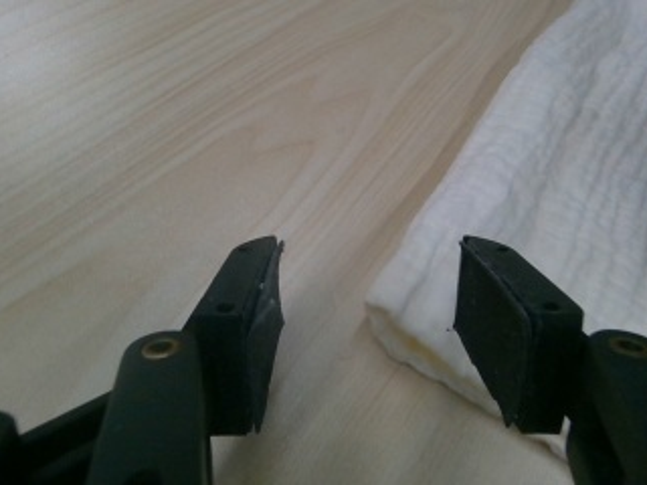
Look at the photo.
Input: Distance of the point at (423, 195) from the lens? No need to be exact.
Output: 17 centimetres
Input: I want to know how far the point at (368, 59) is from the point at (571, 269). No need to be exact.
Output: 13 centimetres
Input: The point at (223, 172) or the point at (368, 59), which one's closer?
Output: the point at (223, 172)
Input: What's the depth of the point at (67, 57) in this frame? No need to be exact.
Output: 17 centimetres
